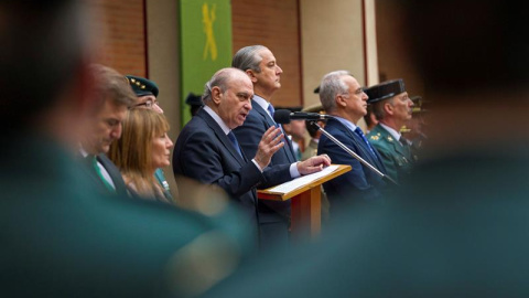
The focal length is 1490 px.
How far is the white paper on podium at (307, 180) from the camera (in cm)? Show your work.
Edges: (269, 192), (339, 165)
Physical size ≈ 26.9 cm
Size in pixels = √((339 - 269)² + (192 - 165)²) = 75 px
Distance from the camera = focal length · physical size / size in pixels = 1490 · 26.9 / 75 = 534.4 cm
